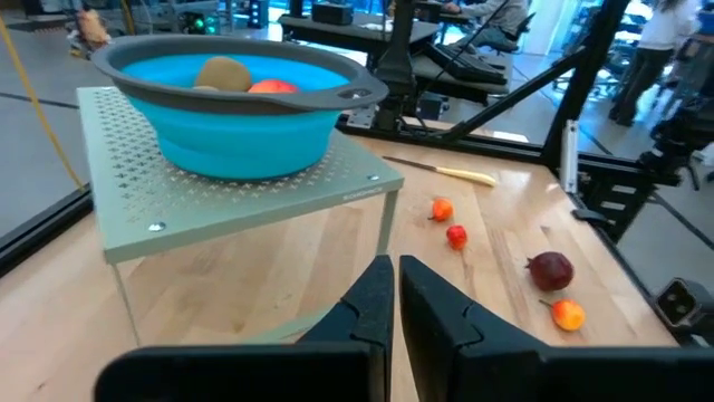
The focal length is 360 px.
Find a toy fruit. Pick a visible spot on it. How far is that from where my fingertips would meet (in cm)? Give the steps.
Where the fingertips would meet: pixel (393, 267), depth ≈ 11.0 cm
Toy fruit: pixel (551, 267), depth ≈ 43.1 cm
Forward = object depth - fingertip depth = 43.1 - 11.0 = 32.1 cm
Right of the fingertips ≈ 22.1 cm
Down from the fingertips ≈ 5.7 cm
Straight-line distance = √(forward² + right² + down²) = √(32.1² + 22.1² + 5.7²) = 39.4 cm
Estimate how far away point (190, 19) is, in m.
4.754
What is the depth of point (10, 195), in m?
1.862
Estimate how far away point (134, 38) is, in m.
0.307
